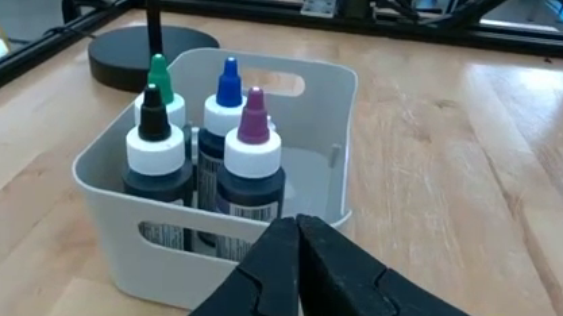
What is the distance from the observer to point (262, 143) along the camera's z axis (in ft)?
0.664

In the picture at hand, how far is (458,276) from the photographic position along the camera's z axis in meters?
0.286

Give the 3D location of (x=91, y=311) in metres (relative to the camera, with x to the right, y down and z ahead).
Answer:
(-0.106, 0.085, 0.236)

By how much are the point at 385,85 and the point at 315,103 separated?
0.198 m

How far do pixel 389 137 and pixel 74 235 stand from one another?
28.8 centimetres

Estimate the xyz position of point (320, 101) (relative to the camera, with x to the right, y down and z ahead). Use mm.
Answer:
(31, -45, 357)

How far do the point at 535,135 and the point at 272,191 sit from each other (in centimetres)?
35.8

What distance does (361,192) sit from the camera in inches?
13.77

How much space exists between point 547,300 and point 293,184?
0.589ft

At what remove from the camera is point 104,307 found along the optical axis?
0.239 metres

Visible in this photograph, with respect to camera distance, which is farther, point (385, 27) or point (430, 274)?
point (385, 27)

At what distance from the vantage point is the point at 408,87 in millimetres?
528

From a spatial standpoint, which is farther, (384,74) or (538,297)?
(384,74)

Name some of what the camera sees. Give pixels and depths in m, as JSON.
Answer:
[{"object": "grey tray", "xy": [108, 195], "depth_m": 0.190}]

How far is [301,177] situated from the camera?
0.353 meters

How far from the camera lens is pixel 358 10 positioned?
68.1 cm

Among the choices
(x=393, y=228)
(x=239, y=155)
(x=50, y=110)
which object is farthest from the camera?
(x=50, y=110)

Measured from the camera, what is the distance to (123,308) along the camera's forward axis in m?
0.240
